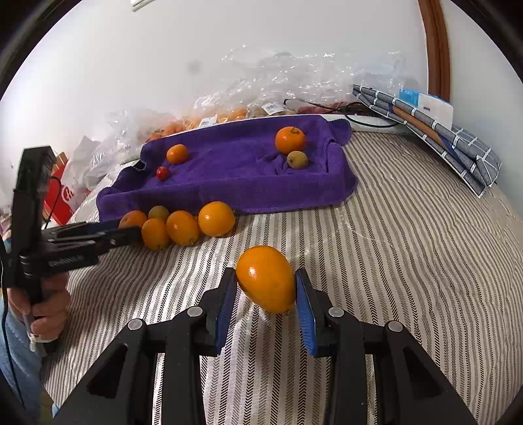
- If I exchange the positions of the striped bedcover at <409, 245> and the oval orange at <266, 278>, which way does the oval orange at <266, 278> travel in this photo, left or right?
- right
- Cropping away the half of the image without the striped bedcover at <409, 245>, which half would be kept, right or left?
- right
